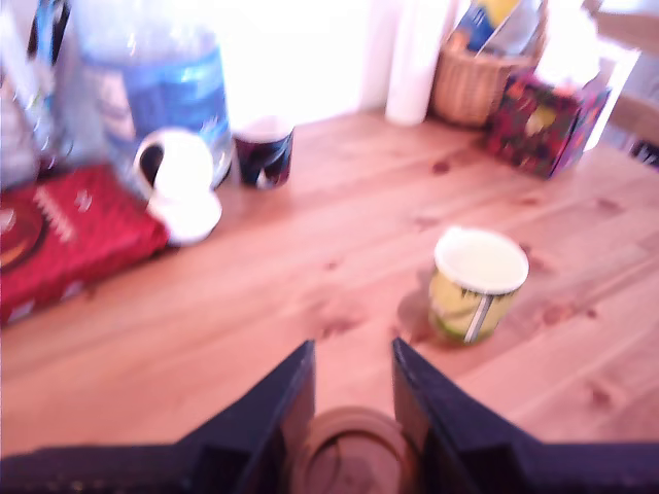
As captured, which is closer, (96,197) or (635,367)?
(635,367)

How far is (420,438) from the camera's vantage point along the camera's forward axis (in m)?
0.093

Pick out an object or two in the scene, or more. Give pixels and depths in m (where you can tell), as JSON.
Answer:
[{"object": "cup", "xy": [478, 283]}, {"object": "brown coffee capsule", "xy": [350, 453], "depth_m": 0.087}]

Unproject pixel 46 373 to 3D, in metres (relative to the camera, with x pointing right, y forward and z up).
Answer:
(-0.249, 0.407, -0.107)

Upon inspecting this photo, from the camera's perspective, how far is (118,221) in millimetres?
494

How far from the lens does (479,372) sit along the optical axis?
0.429 meters

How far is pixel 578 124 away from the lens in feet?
2.071

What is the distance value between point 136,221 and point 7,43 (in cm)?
21.4

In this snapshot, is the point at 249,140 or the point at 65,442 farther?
the point at 249,140

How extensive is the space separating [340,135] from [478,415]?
0.710 metres

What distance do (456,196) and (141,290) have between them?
420 millimetres

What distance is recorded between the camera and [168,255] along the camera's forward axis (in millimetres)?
526

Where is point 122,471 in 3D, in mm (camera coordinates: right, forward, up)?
(-25, 56, -26)

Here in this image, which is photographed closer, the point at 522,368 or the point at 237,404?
the point at 237,404

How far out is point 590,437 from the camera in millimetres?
386

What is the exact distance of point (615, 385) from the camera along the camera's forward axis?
0.425 meters

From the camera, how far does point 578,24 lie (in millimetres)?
638

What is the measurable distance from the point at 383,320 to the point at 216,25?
0.454 metres
